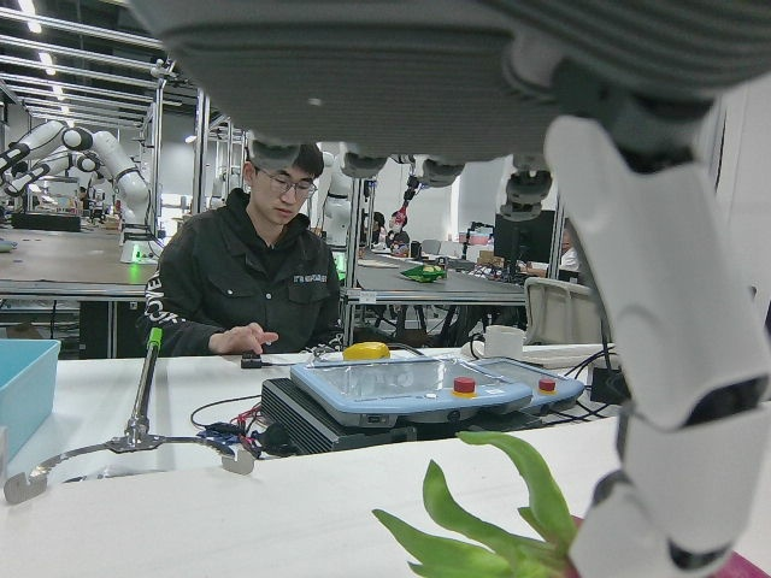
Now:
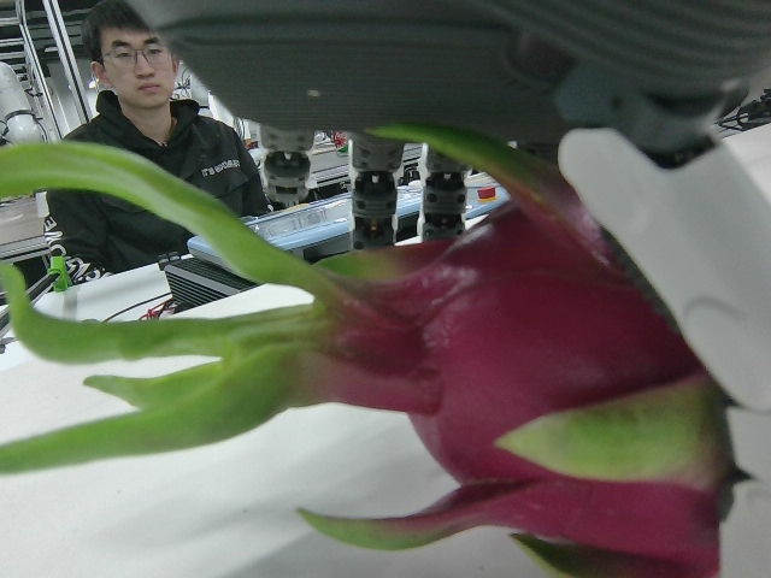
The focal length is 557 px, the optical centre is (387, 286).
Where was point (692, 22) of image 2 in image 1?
on the gripper
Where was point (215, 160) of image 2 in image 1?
[308, 271]
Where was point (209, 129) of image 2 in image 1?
[311, 243]
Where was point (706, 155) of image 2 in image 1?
on the gripper
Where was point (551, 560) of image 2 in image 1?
out of view
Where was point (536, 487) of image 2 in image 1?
out of view
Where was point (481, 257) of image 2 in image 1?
out of view
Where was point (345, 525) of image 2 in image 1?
out of view
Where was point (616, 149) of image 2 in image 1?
moved
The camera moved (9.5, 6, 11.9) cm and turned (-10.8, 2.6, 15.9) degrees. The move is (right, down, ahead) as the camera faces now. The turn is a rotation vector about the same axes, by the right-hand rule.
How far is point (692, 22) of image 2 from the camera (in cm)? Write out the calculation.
Same point in image 1: it moves with the camera, so can't triangulate
Estimated depth ≈ 6.3 cm
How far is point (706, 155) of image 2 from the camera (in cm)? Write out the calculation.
Same point in image 1: it moves with the camera, so can't triangulate
Estimated depth ≈ 6.9 cm
